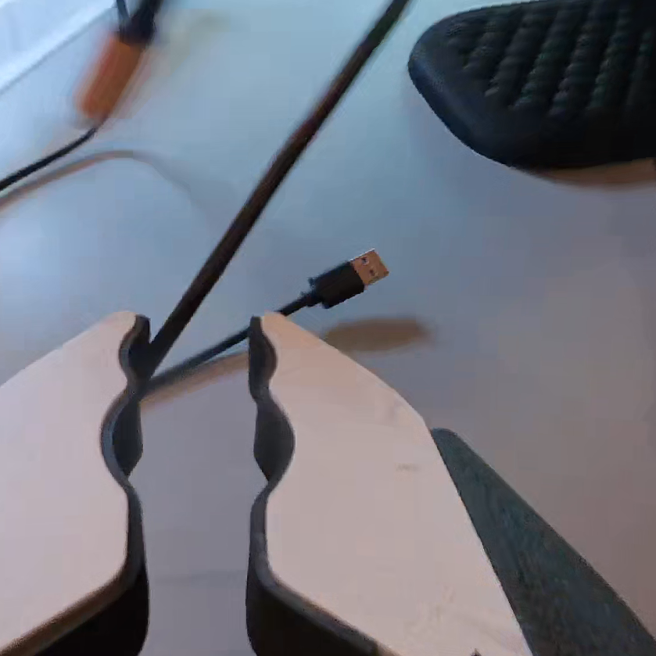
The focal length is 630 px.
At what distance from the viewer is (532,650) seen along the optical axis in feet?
0.225

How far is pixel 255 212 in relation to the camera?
0.183 metres

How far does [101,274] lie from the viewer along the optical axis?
0.258 m

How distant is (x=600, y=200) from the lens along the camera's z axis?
34.5 cm

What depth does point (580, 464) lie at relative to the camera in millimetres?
248

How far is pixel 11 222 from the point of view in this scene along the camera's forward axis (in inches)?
10.43

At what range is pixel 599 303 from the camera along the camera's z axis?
0.301 meters

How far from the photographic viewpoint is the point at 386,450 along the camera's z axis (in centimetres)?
9.3

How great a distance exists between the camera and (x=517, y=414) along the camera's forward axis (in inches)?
10.09
